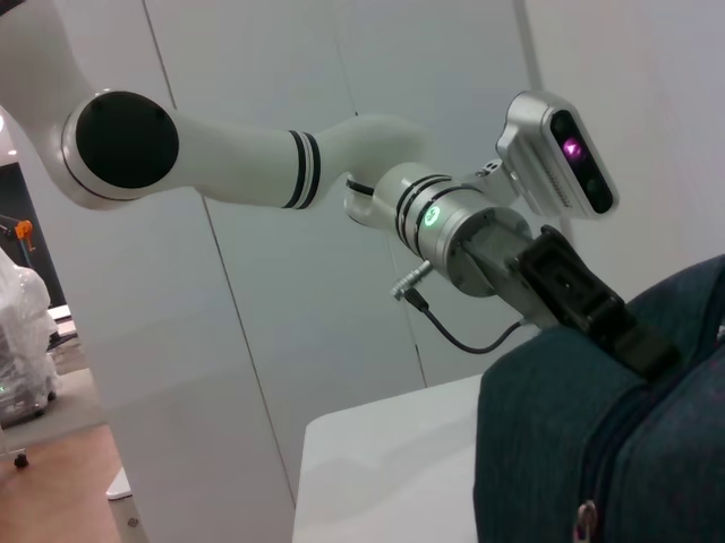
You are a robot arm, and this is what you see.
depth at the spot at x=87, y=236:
1.47 m
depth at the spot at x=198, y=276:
1.47 m
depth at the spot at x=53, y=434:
3.26 m
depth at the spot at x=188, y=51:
1.33 m
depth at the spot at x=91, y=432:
3.22 m
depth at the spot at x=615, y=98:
1.03 m
